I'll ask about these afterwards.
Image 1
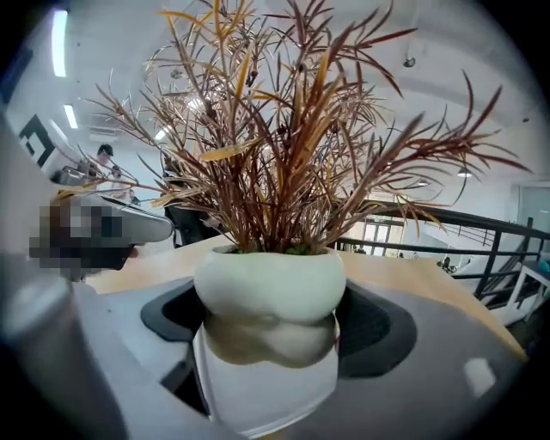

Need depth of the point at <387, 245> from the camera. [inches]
23.4 inches
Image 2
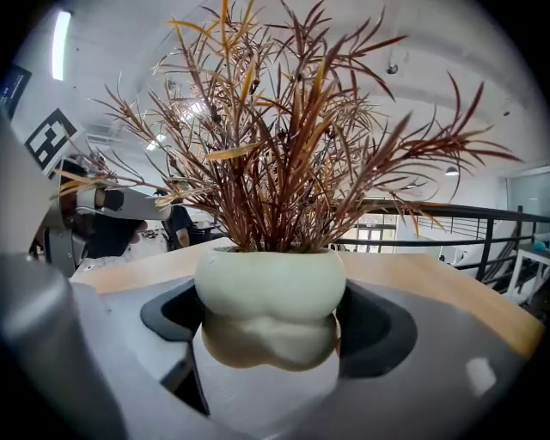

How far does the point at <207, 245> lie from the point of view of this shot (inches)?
25.8 inches
